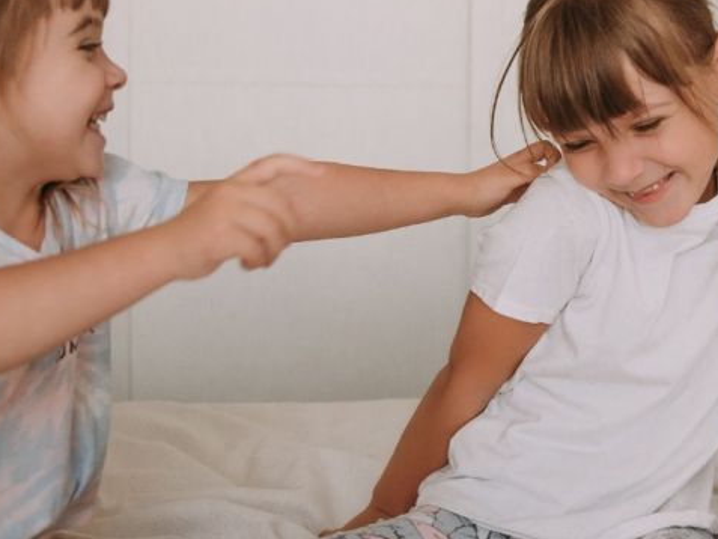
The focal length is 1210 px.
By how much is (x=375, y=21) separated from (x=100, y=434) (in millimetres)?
1662

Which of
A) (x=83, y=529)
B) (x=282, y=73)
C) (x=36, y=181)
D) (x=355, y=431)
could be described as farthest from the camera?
(x=282, y=73)

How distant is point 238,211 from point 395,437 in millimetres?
923

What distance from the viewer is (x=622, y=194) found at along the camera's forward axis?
1195mm

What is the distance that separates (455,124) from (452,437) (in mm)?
1536

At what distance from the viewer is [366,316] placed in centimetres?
269

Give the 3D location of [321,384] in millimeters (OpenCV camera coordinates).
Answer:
(-83, 255, 2685)

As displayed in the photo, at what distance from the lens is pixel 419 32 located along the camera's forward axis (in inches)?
105

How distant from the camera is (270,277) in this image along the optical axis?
8.74ft

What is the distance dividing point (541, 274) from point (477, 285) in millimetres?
65

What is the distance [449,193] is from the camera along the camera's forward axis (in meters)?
1.30

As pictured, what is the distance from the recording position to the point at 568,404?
120cm

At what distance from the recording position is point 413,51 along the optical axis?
267 centimetres

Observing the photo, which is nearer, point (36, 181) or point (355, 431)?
point (36, 181)

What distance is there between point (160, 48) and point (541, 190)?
61.8 inches

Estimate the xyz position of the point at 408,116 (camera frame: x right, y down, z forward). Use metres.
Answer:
(0.11, -0.33, 2.67)

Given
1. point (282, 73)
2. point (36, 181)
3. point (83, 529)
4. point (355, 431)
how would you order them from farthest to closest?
1. point (282, 73)
2. point (355, 431)
3. point (83, 529)
4. point (36, 181)

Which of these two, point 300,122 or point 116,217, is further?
point 300,122

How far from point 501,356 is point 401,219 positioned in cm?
19

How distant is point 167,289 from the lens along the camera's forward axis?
2663 mm

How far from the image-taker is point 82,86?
1076mm

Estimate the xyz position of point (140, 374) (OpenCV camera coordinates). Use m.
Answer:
(-0.48, 0.23, 2.63)

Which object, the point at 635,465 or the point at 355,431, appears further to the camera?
the point at 355,431
